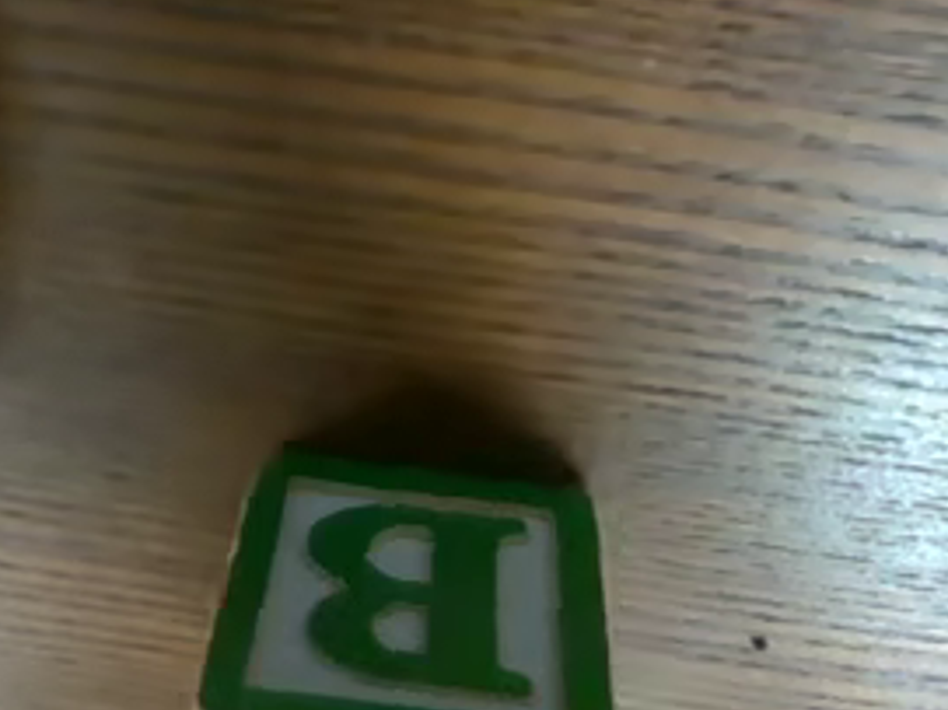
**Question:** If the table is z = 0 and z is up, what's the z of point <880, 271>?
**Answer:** 0.0 cm

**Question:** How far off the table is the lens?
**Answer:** 7.7 cm

